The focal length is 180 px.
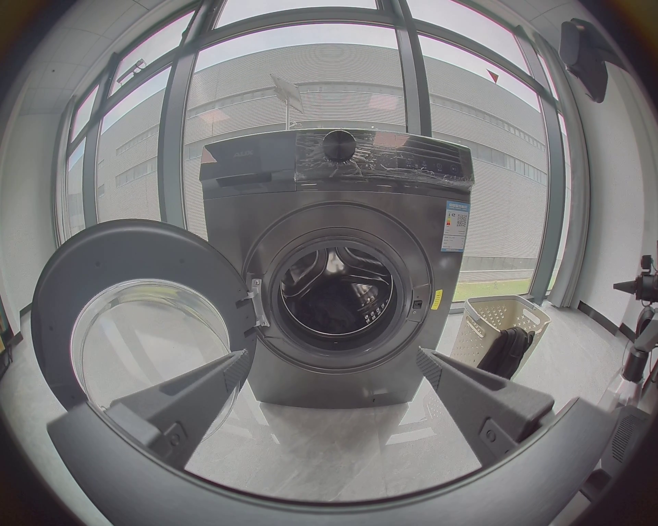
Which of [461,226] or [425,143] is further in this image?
[461,226]

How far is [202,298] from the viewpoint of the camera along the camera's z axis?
27.2 cm

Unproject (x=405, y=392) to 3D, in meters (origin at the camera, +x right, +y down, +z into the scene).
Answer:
(0.272, 0.457, 0.510)

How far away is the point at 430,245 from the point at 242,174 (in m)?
0.410

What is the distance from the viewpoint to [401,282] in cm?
38.3

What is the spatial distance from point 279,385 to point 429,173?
70.4 cm

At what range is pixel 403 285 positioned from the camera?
0.387 metres

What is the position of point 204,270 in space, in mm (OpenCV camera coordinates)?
(-213, 13, 269)

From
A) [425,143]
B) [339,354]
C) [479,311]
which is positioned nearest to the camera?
[425,143]

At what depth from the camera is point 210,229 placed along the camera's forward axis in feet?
1.141

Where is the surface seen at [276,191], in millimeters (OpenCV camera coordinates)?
(-100, -136, 321)

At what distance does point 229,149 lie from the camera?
294 millimetres

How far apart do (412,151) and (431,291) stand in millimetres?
310

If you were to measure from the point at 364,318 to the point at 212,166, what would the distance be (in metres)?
0.560

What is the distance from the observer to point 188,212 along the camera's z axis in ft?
3.197

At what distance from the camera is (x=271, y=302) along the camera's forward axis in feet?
1.329

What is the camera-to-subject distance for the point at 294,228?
1.146 feet

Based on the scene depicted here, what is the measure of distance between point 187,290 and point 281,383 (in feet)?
1.410

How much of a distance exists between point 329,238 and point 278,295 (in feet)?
0.589

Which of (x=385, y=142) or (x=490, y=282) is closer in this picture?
(x=385, y=142)

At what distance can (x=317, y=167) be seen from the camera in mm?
299

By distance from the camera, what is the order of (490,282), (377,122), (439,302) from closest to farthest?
1. (439,302)
2. (377,122)
3. (490,282)

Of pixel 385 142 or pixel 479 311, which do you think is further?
pixel 479 311
